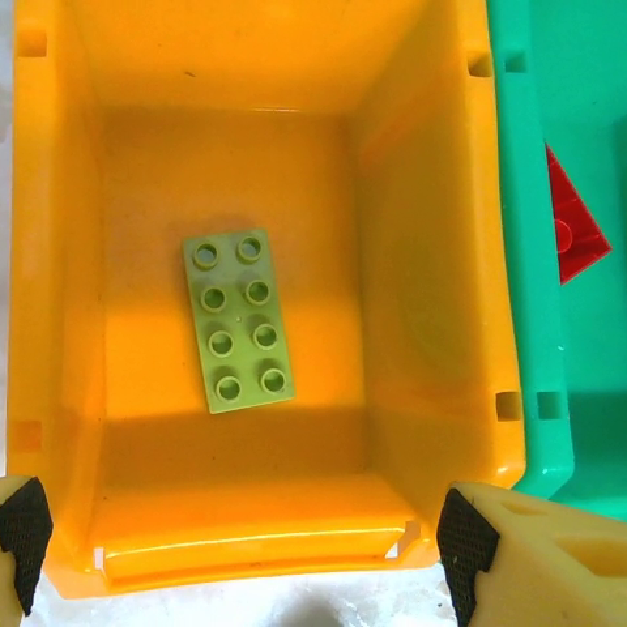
Gripper-frame vertical error to the orange bin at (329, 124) in centimeters?
Answer: up: 5.1 cm
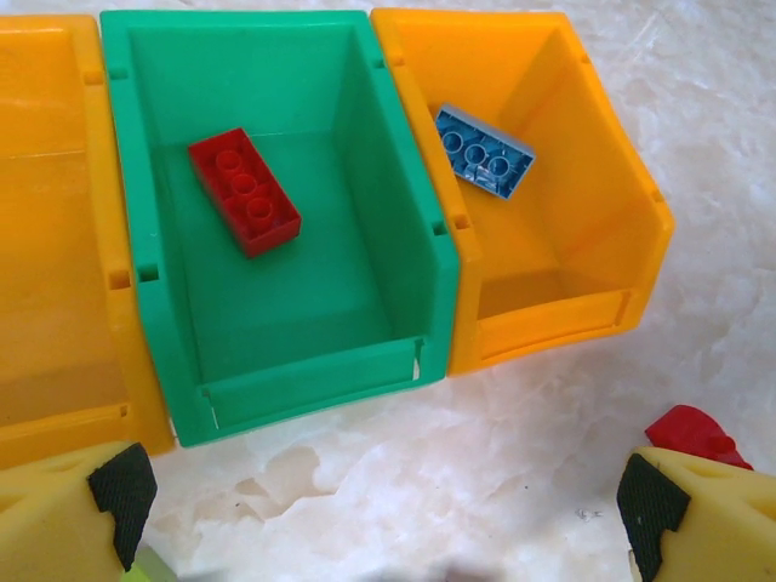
Gripper-frame vertical error to the blue lego at (489, 158) in centimeters?
Answer: up: 2.0 cm
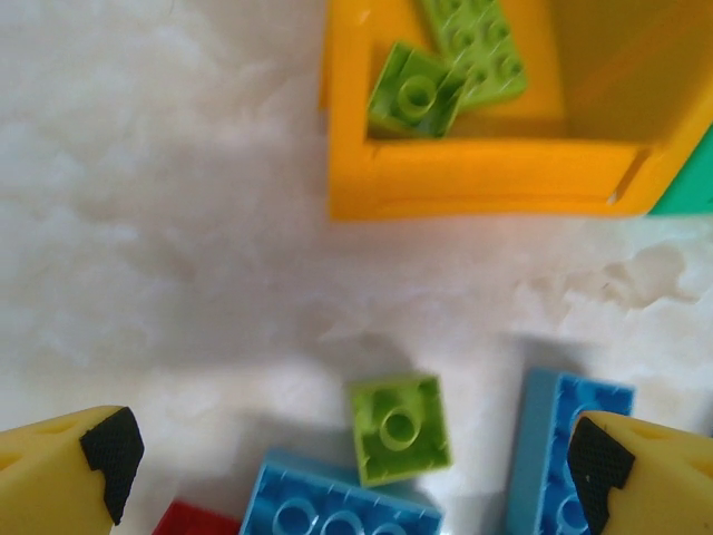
Gripper-frame vertical error to the red lego at (184, 518) in centimeters?
Answer: down: 7.0 cm
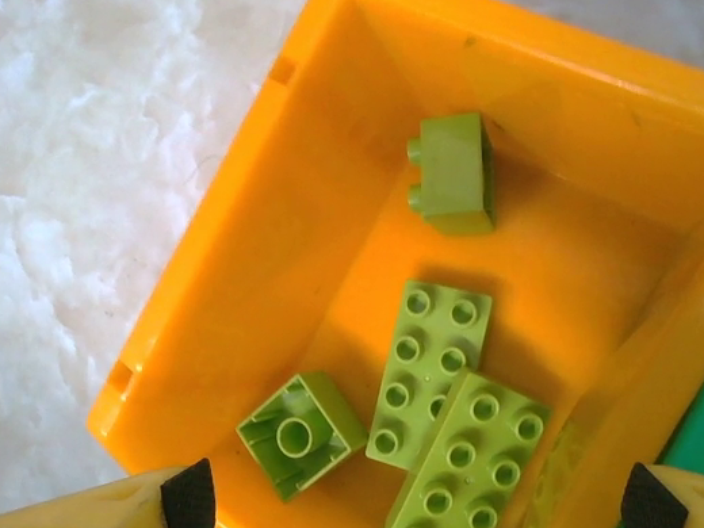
Gripper-frame vertical error to the orange bin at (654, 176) in centimeters?
Answer: up: 3.9 cm
